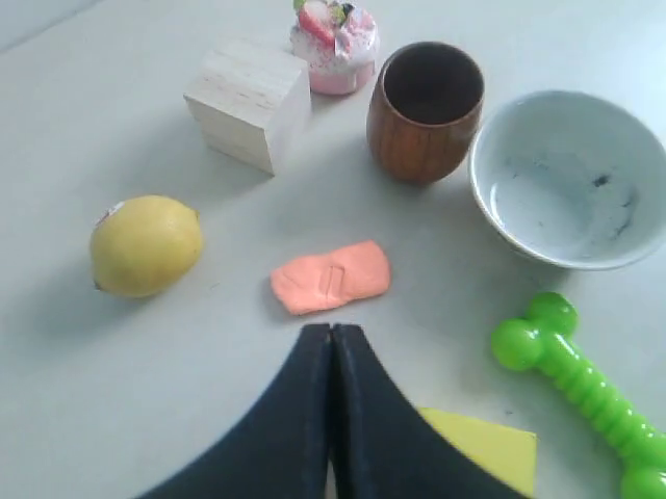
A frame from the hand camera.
Q: how far apart the point at 387,152 and the point at 602,156
Answer in mm. Answer in a sentence.
A: As the crow flies, the point at 387,152 to the point at 602,156 is 153mm.
Q: Relative to the point at 455,430, how far back does the point at 111,456 sit in mm? Answer in a sentence.
A: Compared with the point at 455,430, the point at 111,456 is farther from the lens by 50mm.
Q: The point at 353,361 vs the point at 602,156: is the first one farther from the camera? (yes/no)
A: no
Q: Is distance camera to the point at 522,199 smaller than 300mm? (yes/no)
A: no
Q: Could you estimate how far the point at 67,338 is from the camera in mm? Answer in a sentence.
A: Measured from the camera, the point at 67,338 is 335mm away.
